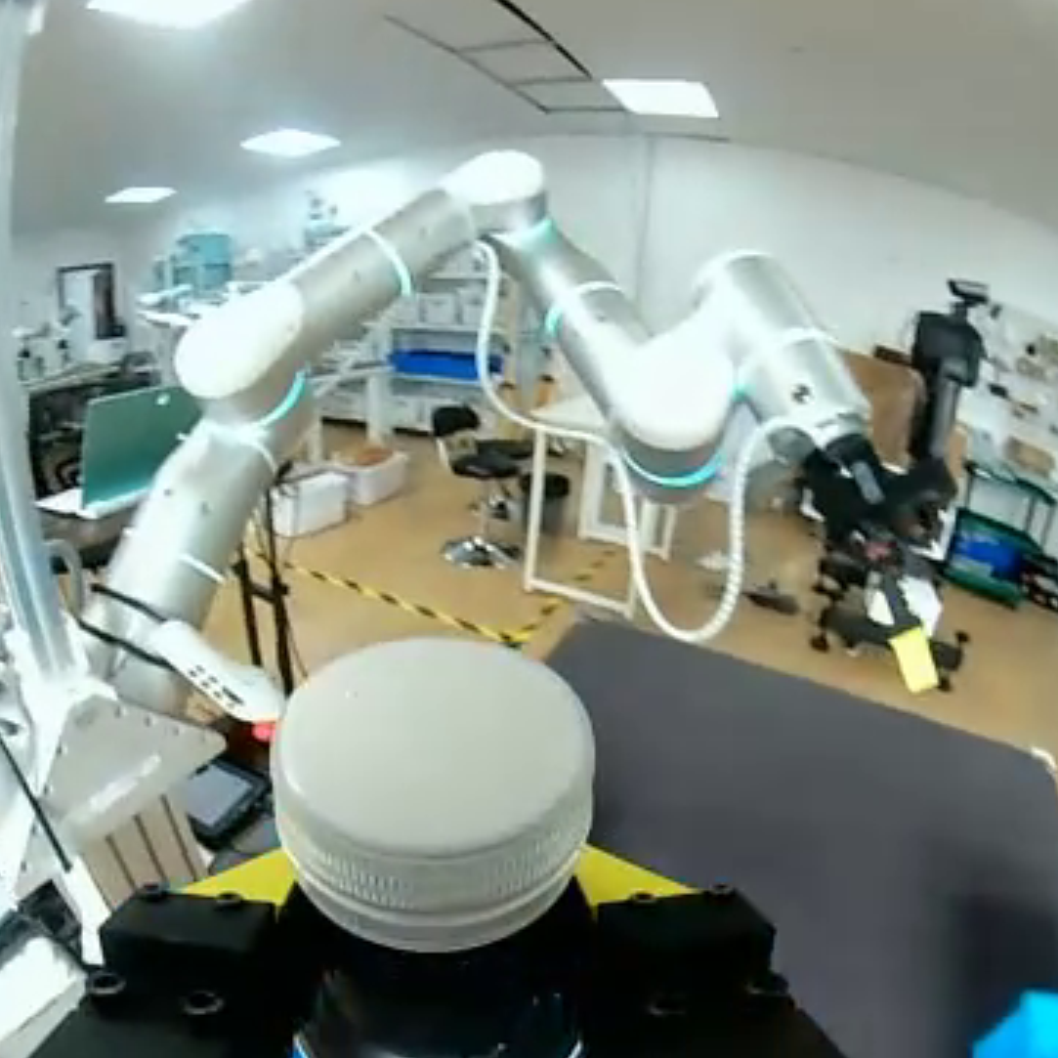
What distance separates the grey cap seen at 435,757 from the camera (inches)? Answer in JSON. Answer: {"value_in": 3.4}
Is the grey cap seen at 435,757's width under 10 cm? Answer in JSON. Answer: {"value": true}
